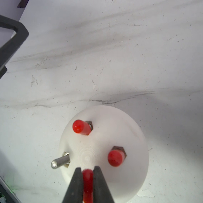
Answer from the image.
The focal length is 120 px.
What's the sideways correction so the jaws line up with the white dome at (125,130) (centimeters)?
right 4.1 cm

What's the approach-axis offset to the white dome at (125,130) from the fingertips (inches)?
~1.6 in

